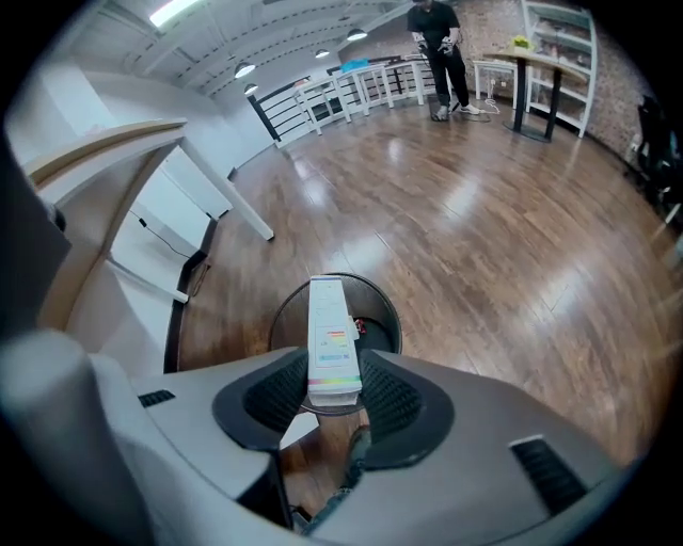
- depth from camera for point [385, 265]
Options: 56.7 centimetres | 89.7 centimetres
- 56.7 centimetres
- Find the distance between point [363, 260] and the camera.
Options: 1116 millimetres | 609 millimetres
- 609 millimetres
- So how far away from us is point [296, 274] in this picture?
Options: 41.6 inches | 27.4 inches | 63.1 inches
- 27.4 inches
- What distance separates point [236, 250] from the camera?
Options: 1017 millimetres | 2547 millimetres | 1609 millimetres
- 1017 millimetres
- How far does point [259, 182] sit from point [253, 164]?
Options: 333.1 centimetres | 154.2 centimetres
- 154.2 centimetres
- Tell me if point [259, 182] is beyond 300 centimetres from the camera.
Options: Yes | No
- No
